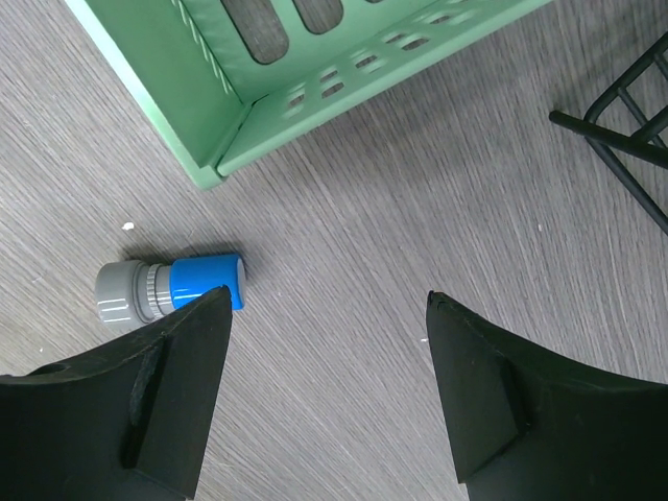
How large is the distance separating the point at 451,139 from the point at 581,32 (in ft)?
0.211

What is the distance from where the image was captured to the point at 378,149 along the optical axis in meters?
0.184

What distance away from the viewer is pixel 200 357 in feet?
0.376

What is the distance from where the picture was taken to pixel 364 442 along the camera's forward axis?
0.291 m

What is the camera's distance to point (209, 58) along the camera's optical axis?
146 mm

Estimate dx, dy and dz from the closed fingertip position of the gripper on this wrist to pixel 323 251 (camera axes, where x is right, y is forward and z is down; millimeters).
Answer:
(-4, 59, -17)

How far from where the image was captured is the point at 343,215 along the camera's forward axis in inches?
7.86

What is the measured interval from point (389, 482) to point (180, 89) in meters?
0.321

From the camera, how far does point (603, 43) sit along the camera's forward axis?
167 millimetres

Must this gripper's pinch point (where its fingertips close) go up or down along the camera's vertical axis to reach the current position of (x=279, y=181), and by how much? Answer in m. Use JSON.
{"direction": "up", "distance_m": 0.050}

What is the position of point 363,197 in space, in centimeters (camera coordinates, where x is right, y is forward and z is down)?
(1.3, 19.5, -2.5)

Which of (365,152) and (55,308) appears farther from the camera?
(55,308)

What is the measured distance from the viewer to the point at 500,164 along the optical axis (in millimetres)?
191

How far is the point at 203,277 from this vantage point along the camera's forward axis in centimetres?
18.6

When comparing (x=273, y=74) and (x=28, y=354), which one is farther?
(x=28, y=354)

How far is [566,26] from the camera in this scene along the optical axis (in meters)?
0.163

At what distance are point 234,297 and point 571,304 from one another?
0.627ft

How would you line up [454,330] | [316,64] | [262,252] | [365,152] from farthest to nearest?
[262,252]
[365,152]
[316,64]
[454,330]

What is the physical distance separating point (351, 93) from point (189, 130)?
40mm

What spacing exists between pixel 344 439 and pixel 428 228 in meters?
0.172

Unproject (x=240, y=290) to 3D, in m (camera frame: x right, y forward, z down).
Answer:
(-0.044, 0.191, 0.019)

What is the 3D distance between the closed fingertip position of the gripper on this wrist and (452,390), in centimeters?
5.4

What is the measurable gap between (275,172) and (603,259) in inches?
7.18

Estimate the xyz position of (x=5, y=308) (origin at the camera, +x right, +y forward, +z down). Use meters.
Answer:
(-0.176, 0.215, 0.031)

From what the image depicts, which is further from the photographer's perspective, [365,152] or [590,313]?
[590,313]

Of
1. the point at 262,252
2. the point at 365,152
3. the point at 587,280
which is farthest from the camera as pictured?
the point at 587,280

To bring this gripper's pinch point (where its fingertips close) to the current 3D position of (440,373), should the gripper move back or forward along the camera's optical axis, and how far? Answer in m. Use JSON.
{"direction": "back", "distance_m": 0.021}
